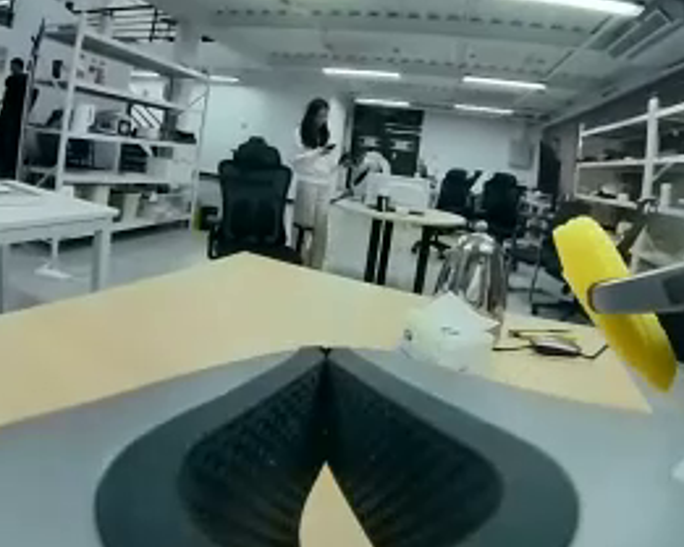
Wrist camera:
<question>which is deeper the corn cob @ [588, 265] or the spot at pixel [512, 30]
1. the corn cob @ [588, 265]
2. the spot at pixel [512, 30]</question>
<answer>2.</answer>
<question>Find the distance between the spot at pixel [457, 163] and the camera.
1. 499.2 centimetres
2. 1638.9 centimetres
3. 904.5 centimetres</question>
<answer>1.</answer>
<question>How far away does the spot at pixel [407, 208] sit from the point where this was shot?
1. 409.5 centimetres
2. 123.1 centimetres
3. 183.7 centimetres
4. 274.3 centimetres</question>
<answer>4.</answer>
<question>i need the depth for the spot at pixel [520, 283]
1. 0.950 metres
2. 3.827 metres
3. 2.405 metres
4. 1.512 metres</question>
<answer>2.</answer>
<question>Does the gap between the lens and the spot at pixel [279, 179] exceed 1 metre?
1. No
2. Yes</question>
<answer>2.</answer>
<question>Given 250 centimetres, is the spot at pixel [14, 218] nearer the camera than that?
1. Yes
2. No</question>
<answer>1.</answer>
